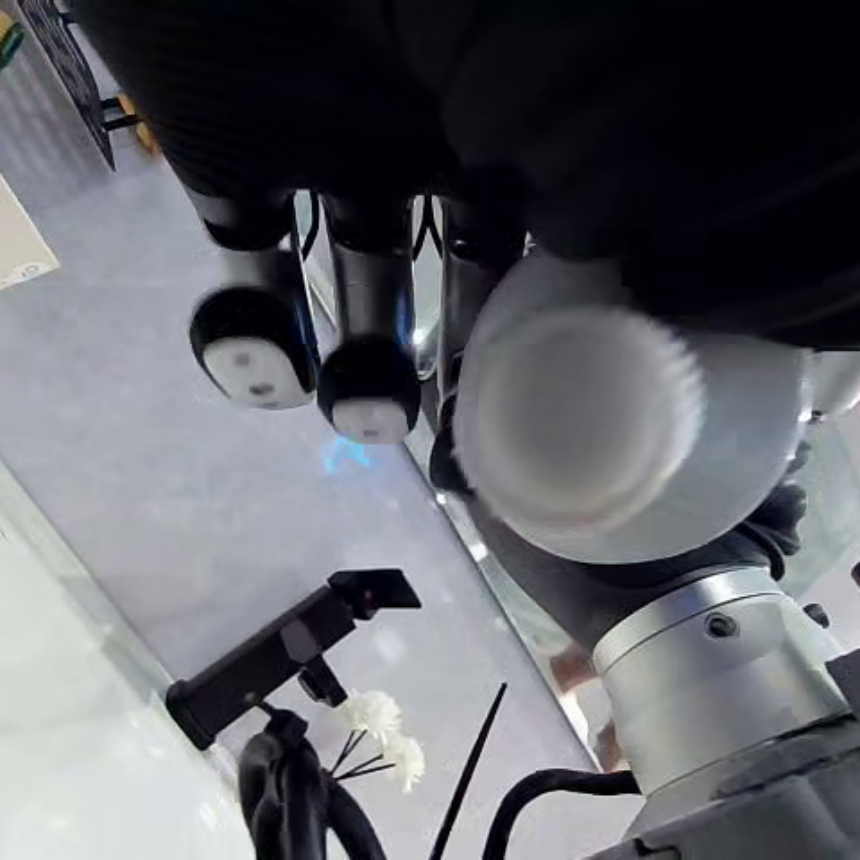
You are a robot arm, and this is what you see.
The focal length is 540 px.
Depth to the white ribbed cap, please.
0.084 m.
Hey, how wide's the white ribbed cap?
0.044 m.
